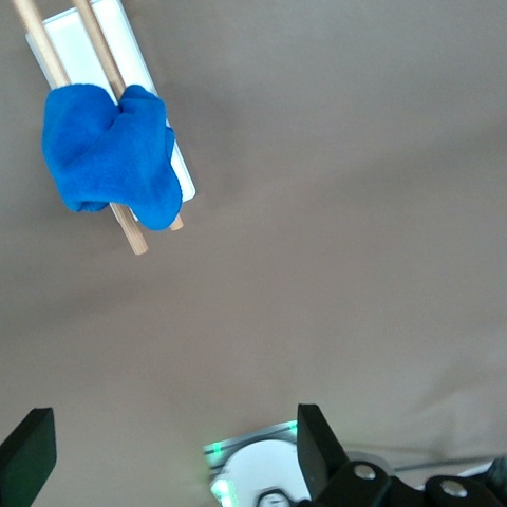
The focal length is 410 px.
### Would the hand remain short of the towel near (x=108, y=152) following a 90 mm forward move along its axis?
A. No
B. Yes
B. Yes

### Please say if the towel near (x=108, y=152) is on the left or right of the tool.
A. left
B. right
A. left

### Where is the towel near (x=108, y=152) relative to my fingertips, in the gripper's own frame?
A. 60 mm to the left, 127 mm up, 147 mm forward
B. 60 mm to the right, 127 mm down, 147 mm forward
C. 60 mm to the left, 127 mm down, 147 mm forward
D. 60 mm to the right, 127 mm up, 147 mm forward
A. 60 mm to the left, 127 mm up, 147 mm forward

